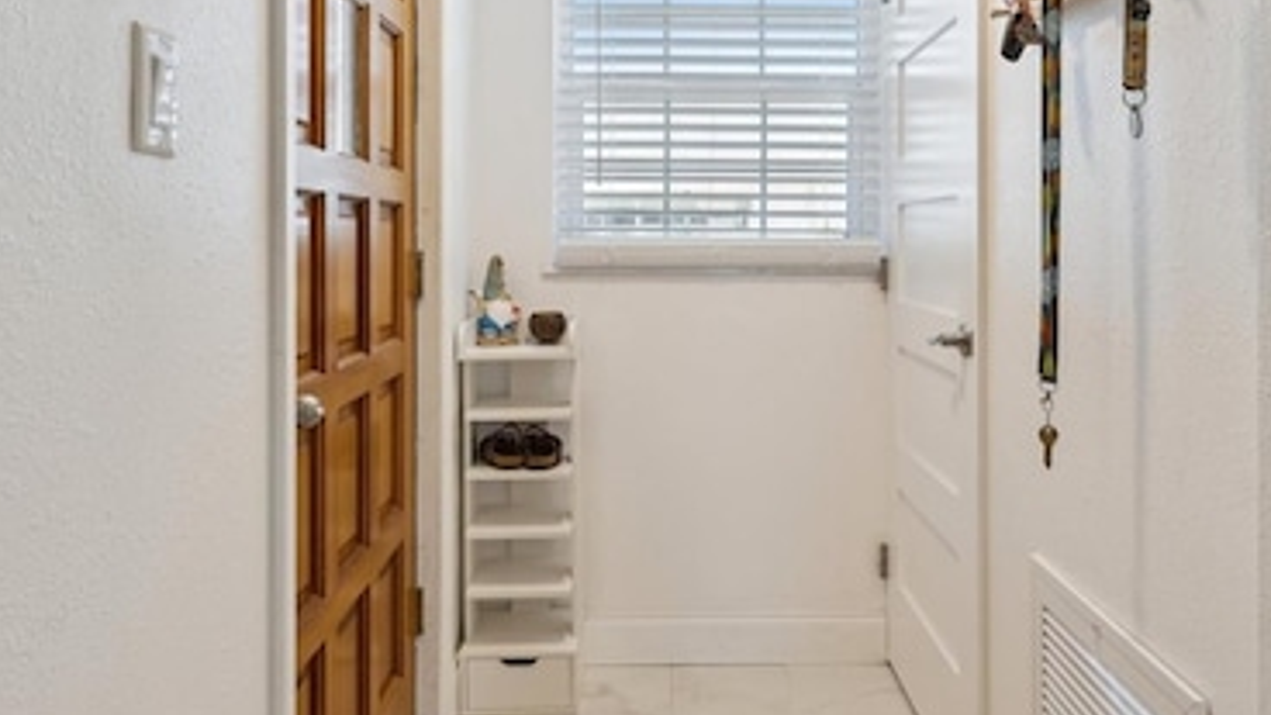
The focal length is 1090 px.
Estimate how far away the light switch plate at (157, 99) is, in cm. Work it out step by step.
Opposite edges: (155, 27), (155, 157)
Actual span ≈ 12.1 cm
Apparent span = 157 − 27 = 130 px
Depth = focal length × actual span / apparent span = 1090 × 12.1 / 130 = 101.5 cm
